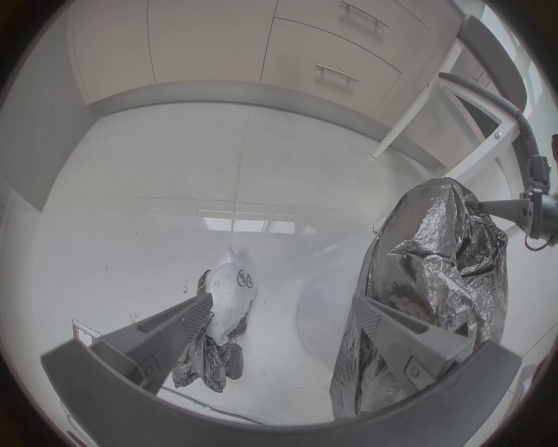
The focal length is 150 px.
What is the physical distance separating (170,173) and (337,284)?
46.7 centimetres

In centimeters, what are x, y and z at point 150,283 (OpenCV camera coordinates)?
(-23.9, 11.1, 21.5)

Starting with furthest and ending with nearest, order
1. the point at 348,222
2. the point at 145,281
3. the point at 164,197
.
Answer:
the point at 348,222 → the point at 164,197 → the point at 145,281

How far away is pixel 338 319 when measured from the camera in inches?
10.43

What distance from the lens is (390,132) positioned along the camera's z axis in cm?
43.5

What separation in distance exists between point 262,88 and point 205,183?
40.7 centimetres

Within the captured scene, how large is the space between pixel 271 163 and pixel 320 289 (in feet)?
1.083

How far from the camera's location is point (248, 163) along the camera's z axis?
0.374 metres

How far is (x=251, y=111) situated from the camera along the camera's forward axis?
48.1 cm

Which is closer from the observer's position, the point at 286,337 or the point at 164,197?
the point at 286,337

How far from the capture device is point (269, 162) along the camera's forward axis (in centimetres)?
39.1

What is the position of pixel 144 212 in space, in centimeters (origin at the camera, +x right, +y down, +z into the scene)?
(-29.6, -2.6, 26.2)

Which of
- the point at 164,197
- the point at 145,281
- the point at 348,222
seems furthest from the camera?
the point at 348,222

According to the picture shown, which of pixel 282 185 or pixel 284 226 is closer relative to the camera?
pixel 284 226

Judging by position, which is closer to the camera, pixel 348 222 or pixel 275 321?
pixel 275 321

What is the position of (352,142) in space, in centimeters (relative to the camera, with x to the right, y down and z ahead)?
(30.9, -34.2, 54.8)

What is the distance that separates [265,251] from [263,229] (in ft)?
0.150

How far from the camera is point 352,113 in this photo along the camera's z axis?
19.29 inches

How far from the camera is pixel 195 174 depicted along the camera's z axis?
1.073 ft

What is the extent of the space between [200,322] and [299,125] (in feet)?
2.032

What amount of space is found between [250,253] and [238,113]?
49.8cm

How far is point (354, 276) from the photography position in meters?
0.316

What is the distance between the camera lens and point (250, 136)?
0.419 metres
